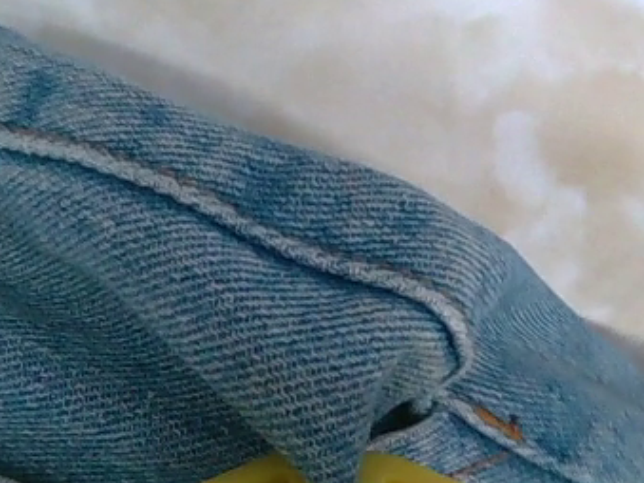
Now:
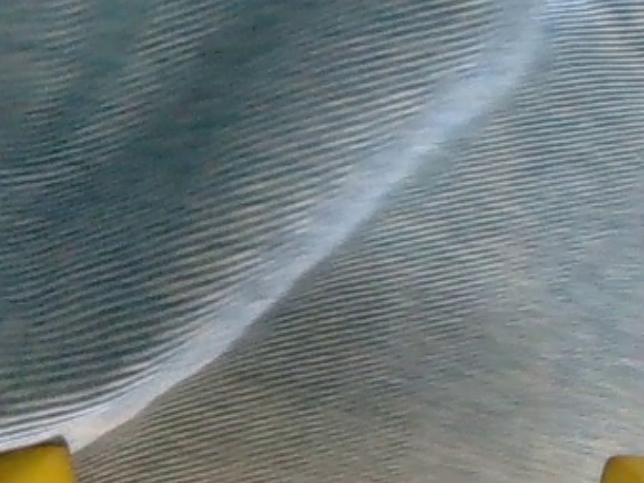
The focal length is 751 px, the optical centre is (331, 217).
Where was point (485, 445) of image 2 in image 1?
out of view
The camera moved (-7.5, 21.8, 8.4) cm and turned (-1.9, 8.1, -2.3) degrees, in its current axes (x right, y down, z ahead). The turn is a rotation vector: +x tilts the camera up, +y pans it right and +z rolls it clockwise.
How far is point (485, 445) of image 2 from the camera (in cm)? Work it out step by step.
In image 1: out of view, so can't triangulate
Depth ≈ 12.8 cm
